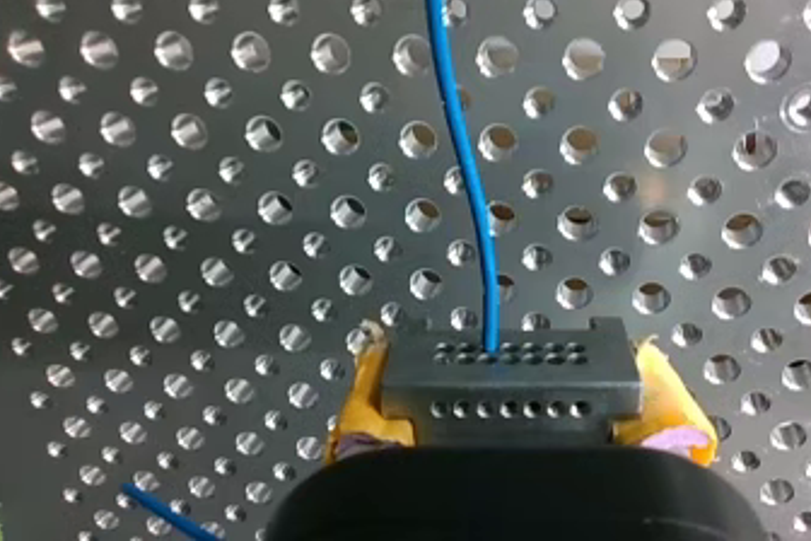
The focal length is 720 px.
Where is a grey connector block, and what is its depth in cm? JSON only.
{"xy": [539, 394], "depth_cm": 11.2}
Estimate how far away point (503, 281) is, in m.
0.199
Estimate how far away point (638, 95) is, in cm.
16.9
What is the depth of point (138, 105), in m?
0.187
